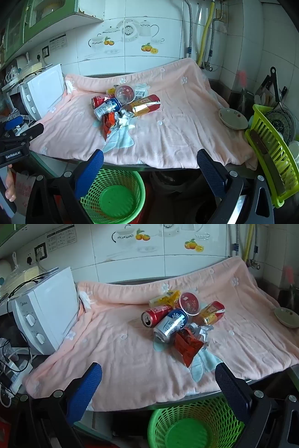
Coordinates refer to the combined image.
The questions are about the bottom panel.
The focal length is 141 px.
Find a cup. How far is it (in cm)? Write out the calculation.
Pixel: (189, 303)
Edges: (178, 298), (200, 309)
Size in the image = √((200 - 178)² + (309 - 298)²) = 25 px
Actual size ≈ 8.7 cm
Depth = focal length × actual size / size in the image = 141 × 8.7 / 25 = 49.1 cm
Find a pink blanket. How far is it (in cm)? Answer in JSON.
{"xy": [120, 359], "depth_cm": 39.2}
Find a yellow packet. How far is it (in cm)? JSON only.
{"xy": [165, 298], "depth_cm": 51.7}
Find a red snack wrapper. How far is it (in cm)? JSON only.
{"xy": [188, 346], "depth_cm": 35.4}
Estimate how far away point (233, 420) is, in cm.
30.6
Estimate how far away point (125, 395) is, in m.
0.292
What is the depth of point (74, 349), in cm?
42.2
